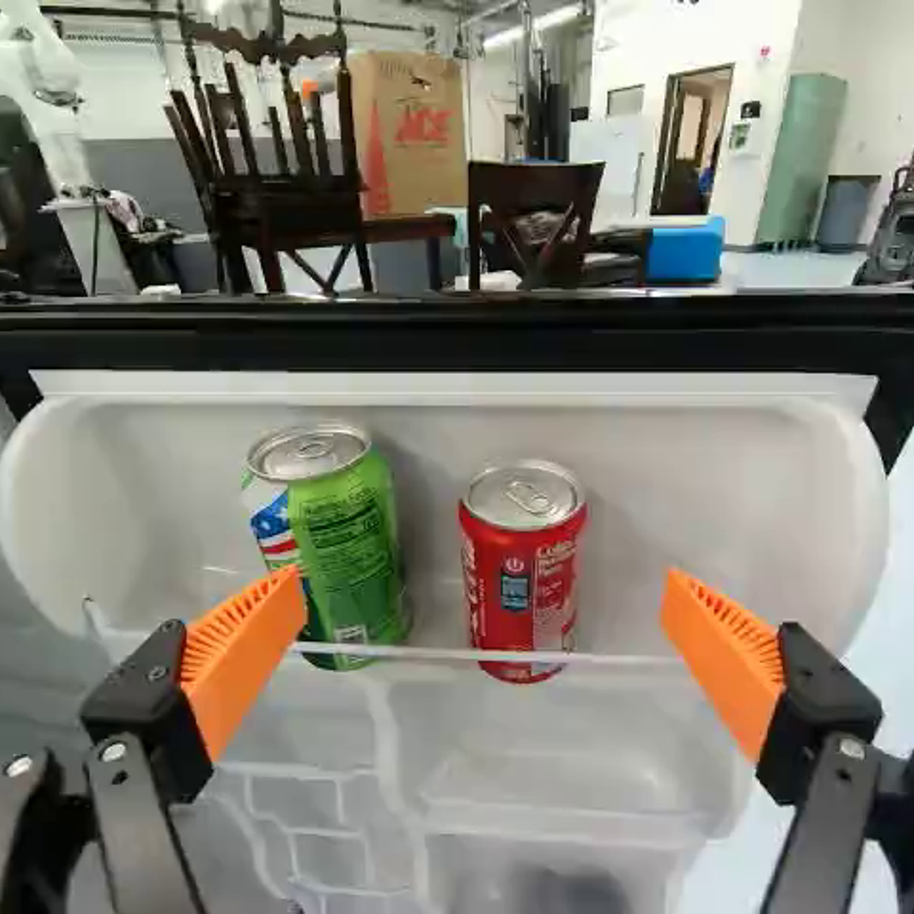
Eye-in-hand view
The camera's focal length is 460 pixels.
Image-space vertical direction needed to move the blue box at (688, 250) onto the green can at (330, 541): up or down? Down
Would a person carrying the green cabinet at (804, 160) over to the thin pale rail at (416, 655) have to move it toward the right or the left side of the photo? Left
The cardboard box at (412, 134) stays put; to reach it, must the red can at (520, 574) move farther from the camera or closer to it? Farther
